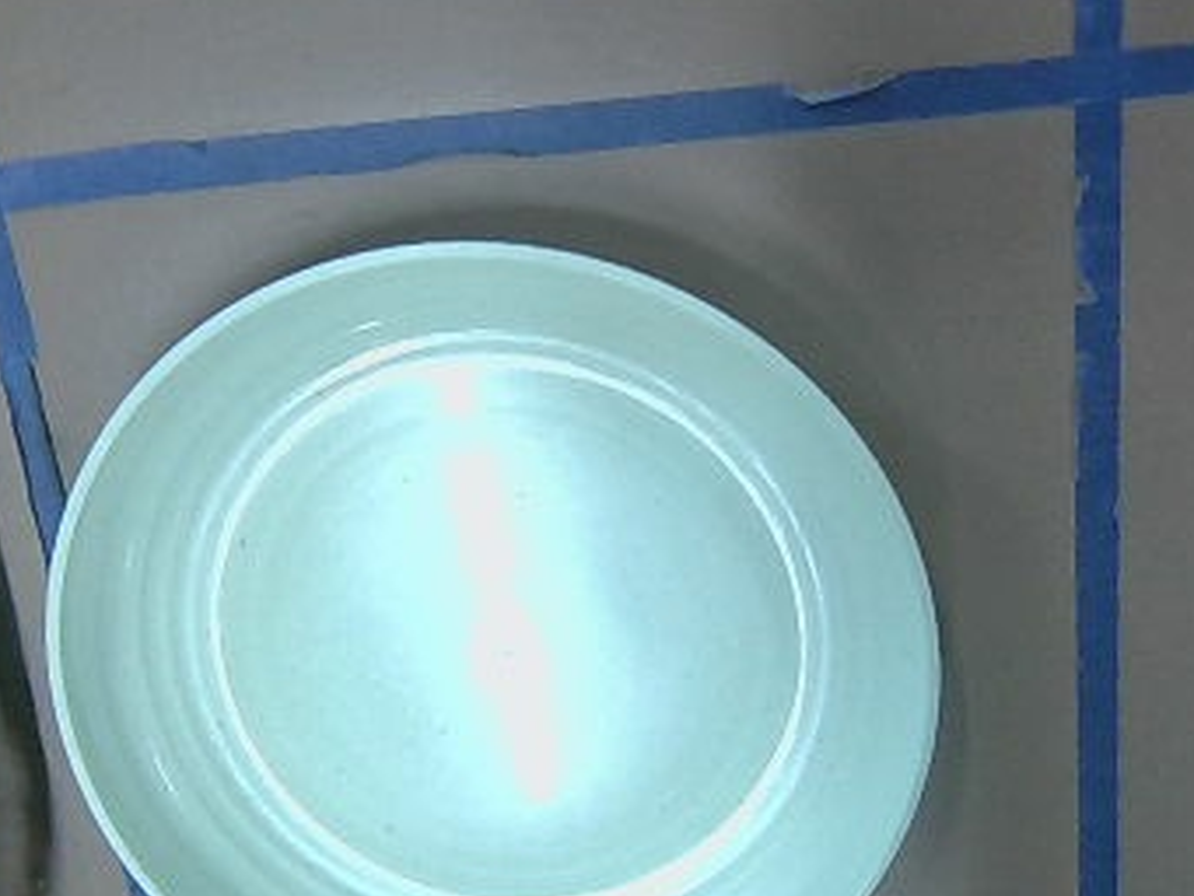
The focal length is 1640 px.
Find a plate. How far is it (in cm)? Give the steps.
Pixel: (491, 642)
Edge pixels: (50, 652), (936, 652)
Apparent size = 936 - 50 = 886 px
Real size ≈ 19.5 cm
Depth = focal length * real size / apparent size = 1640 * 19.5 / 886 = 36.1 cm
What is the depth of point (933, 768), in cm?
39.4
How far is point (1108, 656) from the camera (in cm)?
38.1
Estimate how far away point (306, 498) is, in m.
0.365
